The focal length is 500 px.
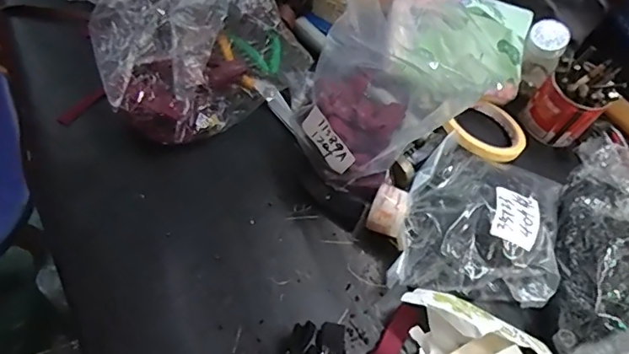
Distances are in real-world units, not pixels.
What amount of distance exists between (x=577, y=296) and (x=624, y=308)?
0.108ft

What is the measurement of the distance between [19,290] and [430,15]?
3.210ft

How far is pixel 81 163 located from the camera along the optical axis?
46.9cm

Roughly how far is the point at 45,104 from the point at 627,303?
54.6 cm

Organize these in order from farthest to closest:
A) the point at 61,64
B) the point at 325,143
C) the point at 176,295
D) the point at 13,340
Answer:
1. the point at 13,340
2. the point at 61,64
3. the point at 325,143
4. the point at 176,295

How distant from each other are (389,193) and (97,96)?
29.5 centimetres

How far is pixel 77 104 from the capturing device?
485 millimetres

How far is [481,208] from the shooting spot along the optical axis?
439 millimetres

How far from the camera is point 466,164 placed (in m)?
0.490

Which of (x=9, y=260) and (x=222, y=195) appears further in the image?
(x=9, y=260)

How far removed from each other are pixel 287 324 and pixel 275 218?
0.098 m

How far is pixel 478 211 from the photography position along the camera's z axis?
1.438 feet

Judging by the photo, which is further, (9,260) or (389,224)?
(9,260)

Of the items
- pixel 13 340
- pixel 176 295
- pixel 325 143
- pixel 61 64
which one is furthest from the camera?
pixel 13 340

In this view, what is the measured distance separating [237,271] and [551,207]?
297 mm

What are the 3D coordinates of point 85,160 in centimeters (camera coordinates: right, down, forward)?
(-21.5, -1.5, 47.1)

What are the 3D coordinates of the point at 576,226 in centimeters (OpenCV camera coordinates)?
(23.7, 4.5, 45.3)

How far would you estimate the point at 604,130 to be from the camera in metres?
0.552

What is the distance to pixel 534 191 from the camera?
18.86 inches

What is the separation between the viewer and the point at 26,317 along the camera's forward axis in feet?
3.360

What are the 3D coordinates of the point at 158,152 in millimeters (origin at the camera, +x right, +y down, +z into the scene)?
(-145, -23, 467)

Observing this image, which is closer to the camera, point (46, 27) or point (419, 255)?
point (419, 255)

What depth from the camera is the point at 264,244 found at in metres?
0.448
